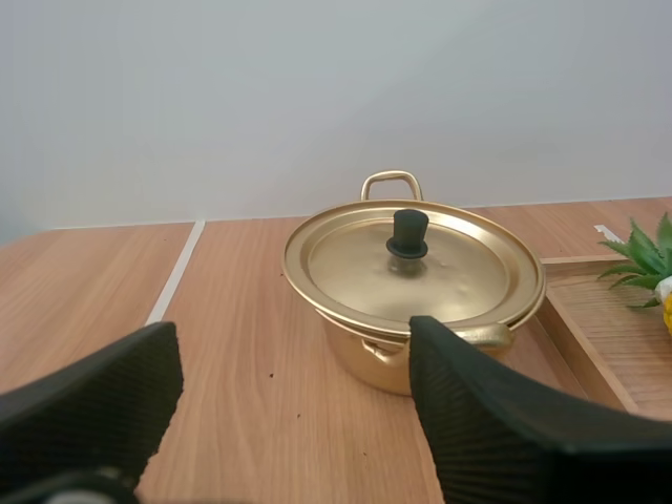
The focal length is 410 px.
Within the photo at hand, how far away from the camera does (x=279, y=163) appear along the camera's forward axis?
0.45 meters

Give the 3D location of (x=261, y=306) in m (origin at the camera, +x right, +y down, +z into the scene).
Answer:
(-0.070, 0.048, 0.353)

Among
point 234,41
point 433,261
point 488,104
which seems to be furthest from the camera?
point 488,104

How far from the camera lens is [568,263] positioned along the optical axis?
1.149 feet

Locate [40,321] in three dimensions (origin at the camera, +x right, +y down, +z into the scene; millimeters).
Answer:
(-257, 60, 343)

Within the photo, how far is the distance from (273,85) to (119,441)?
1.242 feet

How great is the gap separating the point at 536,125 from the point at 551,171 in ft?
0.21

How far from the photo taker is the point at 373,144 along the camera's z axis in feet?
1.45

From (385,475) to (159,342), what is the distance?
17.1 centimetres

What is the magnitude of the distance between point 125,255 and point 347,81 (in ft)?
0.96

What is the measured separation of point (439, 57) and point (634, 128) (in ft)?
0.79

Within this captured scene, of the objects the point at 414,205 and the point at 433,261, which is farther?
the point at 414,205

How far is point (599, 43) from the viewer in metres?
0.40

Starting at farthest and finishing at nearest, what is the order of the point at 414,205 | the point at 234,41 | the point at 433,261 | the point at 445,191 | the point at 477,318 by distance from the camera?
the point at 445,191 → the point at 234,41 → the point at 414,205 → the point at 433,261 → the point at 477,318

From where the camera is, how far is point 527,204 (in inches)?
19.41

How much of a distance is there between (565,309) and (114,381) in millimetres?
327

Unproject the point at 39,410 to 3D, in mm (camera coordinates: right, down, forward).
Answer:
(-50, 26, 67)

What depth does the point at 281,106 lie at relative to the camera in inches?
16.43

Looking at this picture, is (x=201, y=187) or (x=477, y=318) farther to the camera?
(x=201, y=187)

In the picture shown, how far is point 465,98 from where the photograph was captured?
421 millimetres

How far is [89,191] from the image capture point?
0.46 metres

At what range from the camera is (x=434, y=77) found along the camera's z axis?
40.8cm

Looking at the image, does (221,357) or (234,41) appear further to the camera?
(234,41)
